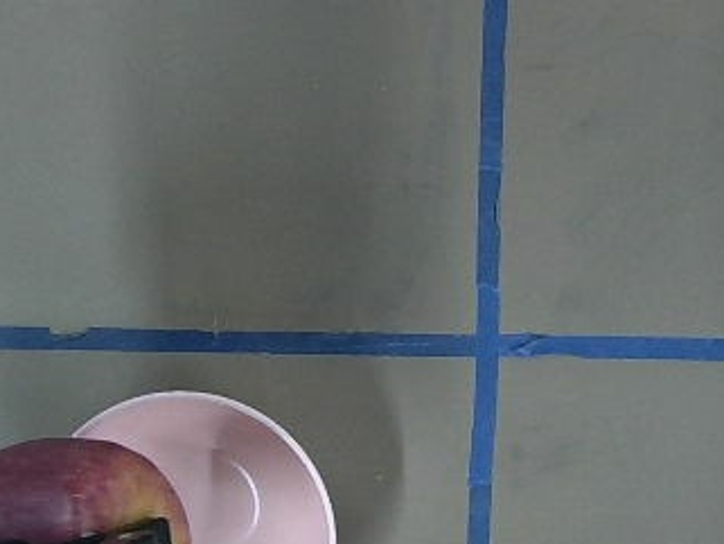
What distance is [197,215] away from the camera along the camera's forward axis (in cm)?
45.2

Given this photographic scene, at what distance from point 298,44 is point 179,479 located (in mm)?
194

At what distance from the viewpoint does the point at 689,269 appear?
1.487 ft

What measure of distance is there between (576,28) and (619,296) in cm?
11.5

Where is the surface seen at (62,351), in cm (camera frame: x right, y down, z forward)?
(-13.0, 3.4, 45.4)

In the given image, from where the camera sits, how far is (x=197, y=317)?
454mm

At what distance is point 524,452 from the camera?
456 mm

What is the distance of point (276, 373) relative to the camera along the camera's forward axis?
45.5 cm

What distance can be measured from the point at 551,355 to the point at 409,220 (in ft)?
0.281

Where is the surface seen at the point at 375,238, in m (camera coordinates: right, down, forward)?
(0.006, -0.014, 0.452)

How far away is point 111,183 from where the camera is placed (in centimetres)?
45.1

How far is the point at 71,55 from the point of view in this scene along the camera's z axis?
1.471ft

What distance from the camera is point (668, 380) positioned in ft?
1.493

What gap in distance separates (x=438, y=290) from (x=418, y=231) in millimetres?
27

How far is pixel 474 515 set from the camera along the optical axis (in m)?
0.458

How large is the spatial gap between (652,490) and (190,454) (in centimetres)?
20.5

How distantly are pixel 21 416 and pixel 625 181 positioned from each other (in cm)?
28.1

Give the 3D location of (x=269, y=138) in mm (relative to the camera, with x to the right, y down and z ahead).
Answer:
(-39, -56, 450)
